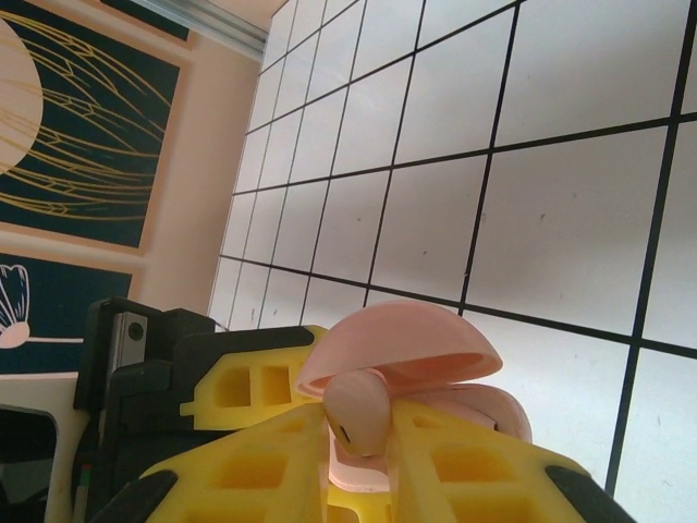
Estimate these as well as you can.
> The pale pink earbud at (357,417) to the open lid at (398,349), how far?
1.6cm
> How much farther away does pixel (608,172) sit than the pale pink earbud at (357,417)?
12.5cm
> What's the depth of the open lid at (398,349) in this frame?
8.7cm
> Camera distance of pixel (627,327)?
19.0cm
